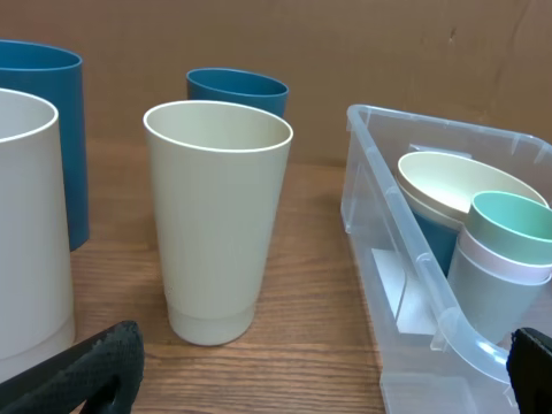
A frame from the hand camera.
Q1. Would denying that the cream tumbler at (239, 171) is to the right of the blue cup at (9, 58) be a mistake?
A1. Yes.

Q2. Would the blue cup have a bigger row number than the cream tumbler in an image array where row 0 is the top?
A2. No.

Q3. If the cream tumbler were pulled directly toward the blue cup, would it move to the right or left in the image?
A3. Left.

